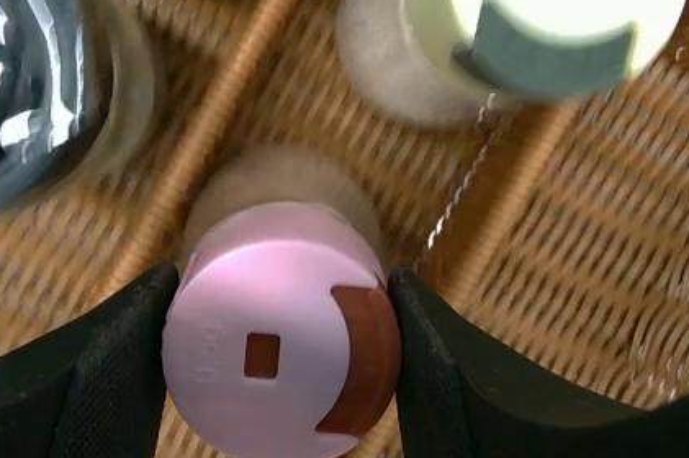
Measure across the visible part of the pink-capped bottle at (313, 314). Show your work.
Real span ≈ 4.2 cm
Edge pixels: (181, 286), (398, 332)
Apparent span = √((398 - 181)² + (332 - 286)²) = 222 px
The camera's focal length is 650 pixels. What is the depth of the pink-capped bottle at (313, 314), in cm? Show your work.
Distance from the camera = focal length × real span / apparent span = 650 × 4.2 / 222 = 12.3 cm
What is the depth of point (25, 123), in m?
0.106
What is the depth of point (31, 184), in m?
0.111
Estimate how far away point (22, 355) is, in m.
0.091
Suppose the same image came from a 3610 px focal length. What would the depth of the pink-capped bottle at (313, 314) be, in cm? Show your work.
Distance from the camera = focal length × real span / apparent span = 3610 × 4.2 / 222 = 68.3 cm
